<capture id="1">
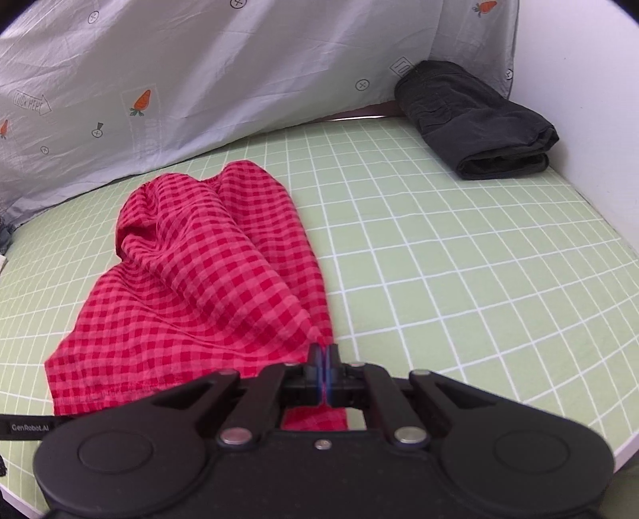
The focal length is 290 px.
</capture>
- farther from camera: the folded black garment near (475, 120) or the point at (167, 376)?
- The folded black garment near (475, 120).
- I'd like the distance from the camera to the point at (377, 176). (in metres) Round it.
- 0.40m.
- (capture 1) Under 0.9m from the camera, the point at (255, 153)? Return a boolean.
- True
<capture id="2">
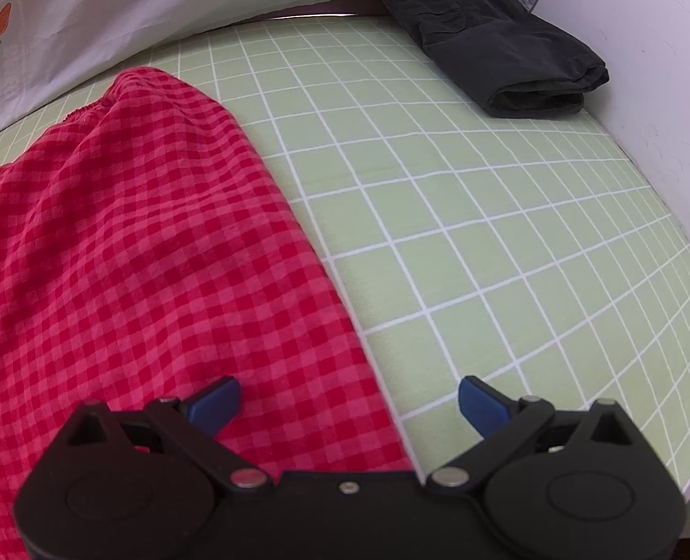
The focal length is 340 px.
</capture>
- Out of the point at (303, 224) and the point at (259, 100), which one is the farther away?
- The point at (259, 100).
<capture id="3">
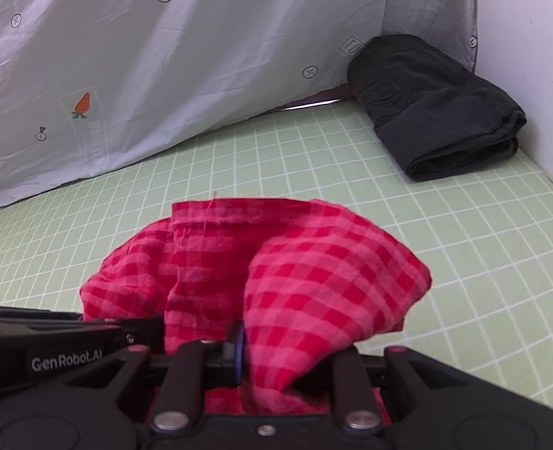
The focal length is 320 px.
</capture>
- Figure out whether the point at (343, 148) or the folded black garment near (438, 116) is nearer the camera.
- The folded black garment near (438, 116).
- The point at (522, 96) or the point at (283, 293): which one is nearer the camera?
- The point at (283, 293).
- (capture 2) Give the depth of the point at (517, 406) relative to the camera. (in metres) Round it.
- 0.09m.
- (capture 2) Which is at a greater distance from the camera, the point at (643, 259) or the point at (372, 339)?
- The point at (643, 259).
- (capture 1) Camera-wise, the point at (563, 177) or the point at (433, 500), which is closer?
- The point at (433, 500).
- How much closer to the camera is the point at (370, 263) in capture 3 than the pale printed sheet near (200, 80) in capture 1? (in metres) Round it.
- 0.31m.
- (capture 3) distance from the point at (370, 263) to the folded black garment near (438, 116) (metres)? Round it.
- 0.39m.
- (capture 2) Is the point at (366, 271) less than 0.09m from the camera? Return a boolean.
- False
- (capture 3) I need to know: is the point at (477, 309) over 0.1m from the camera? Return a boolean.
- True
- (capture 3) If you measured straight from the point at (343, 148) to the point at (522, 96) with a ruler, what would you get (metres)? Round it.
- 0.32m.
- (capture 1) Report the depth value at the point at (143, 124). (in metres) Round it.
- 0.48m.
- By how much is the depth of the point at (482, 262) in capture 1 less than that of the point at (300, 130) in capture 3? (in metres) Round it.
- 0.29m.
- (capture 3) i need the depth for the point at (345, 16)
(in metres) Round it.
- 0.45m.
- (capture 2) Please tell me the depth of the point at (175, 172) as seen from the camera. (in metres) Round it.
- 0.19m.
